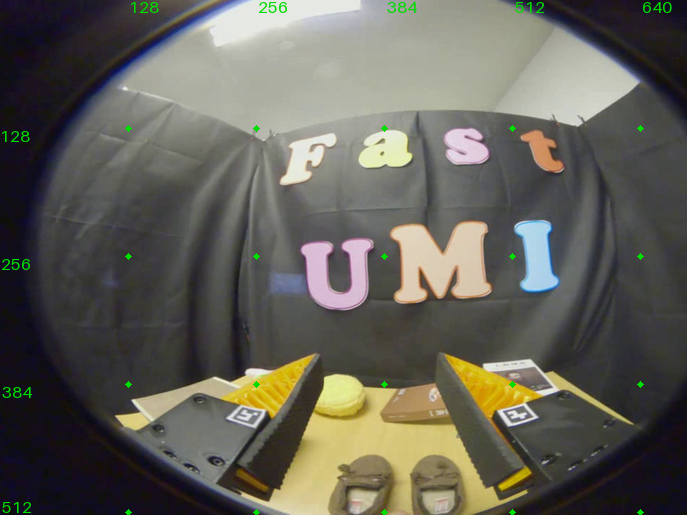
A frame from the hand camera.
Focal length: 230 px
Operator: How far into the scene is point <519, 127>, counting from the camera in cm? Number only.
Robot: 71.0
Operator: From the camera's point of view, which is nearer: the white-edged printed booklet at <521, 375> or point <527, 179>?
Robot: white-edged printed booklet at <521, 375>
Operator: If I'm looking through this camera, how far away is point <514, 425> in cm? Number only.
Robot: 4.2
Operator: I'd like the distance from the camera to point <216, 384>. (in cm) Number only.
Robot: 42.3
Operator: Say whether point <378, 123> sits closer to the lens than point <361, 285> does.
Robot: No
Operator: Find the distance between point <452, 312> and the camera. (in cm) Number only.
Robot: 75.8
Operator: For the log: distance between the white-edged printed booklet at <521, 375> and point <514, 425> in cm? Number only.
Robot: 59.9
